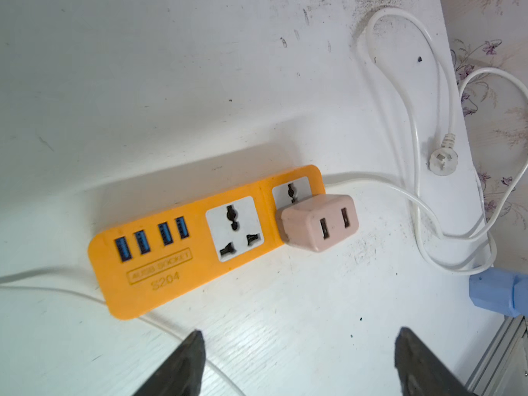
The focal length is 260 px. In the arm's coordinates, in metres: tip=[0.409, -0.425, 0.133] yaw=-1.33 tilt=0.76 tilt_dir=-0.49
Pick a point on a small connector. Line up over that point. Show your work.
Small connector: at (320, 220)
Going straight down, the gripper lands at: (216, 276)
Error right in the picture ≈ 0.044 m
Error up in the picture ≈ 0.040 m
Picture right, in the arm's axes = (cos(yaw), sin(yaw)) = (cos(-1.33), sin(-1.33)) = (0.238, -0.971)
Picture up, in the arm's axes = (-sin(yaw), cos(yaw)) = (0.971, 0.238)
Move = error right × picture right + error up × picture up = 0.044 × (0.238, -0.971) + 0.040 × (0.971, 0.238) = (0.049, -0.033) m
New position = tip + move = (0.409, -0.425) + (0.049, -0.033) = (0.458, -0.458) m
Length of the move = √(0.049² + (-0.033)²) = 0.059 m
Lined up already (within 0.02 m)? 0.059 ≥ 0.02, so no
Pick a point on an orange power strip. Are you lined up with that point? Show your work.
Orange power strip: at (163, 254)
Going straight down, the gripper lands at: (216, 276)
Error right in the picture ≈ -0.040 m
Error up in the picture ≈ 0.022 m
Picture right, in the arm's axes = (cos(yaw), sin(yaw)) = (cos(-1.33), sin(-1.33)) = (0.238, -0.971)
Picture up, in the arm's axes = (-sin(yaw), cos(yaw)) = (0.971, 0.238)
Move = error right × picture right + error up × picture up = -0.040 × (0.238, -0.971) + 0.022 × (0.971, 0.238) = (0.012, 0.044) m
New position = tip + move = (0.409, -0.425) + (0.012, 0.044) = (0.421, -0.381) m
Length of the move = √(0.012² + 0.044²) = 0.046 m
Lined up (within 0.02 m)? 0.046 ≥ 0.02, so no
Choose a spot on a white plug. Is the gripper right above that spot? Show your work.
White plug: at (443, 157)
Going straight down, the gripper lands at: (216, 276)
Error right in the picture ≈ 0.284 m
Error up in the picture ≈ 0.113 m
Picture right, in the arm's axes = (cos(yaw), sin(yaw)) = (cos(-1.33), sin(-1.33)) = (0.238, -0.971)
Picture up, in the arm's axes = (-sin(yaw), cos(yaw)) = (0.971, 0.238)
Move = error right × picture right + error up × picture up = 0.284 × (0.238, -0.971) + 0.113 × (0.971, 0.238) = (0.177, -0.249) m
New position = tip + move = (0.409, -0.425) + (0.177, -0.249) = (0.586, -0.674) m
Length of the move = √(0.177² + (-0.249)²) = 0.305 m
Lined up (within 0.02 m)? 0.305 ≥ 0.02, so no
